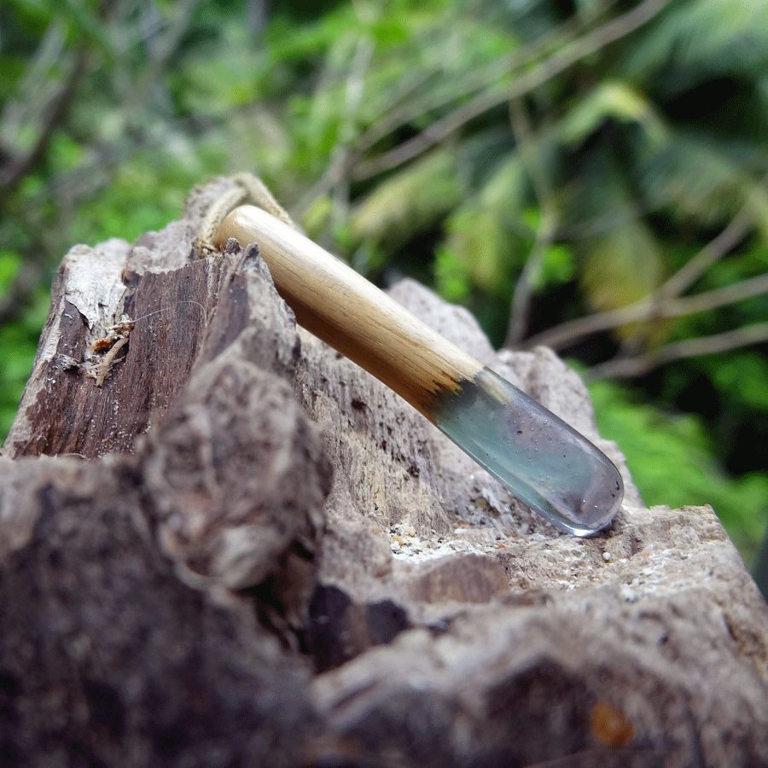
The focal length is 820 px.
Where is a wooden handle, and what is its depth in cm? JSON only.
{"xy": [352, 311], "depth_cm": 9.2}
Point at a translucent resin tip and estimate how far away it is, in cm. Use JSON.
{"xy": [532, 453], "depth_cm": 9.2}
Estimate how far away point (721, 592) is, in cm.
7.3
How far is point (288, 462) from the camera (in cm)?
6.5
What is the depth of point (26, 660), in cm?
6.3
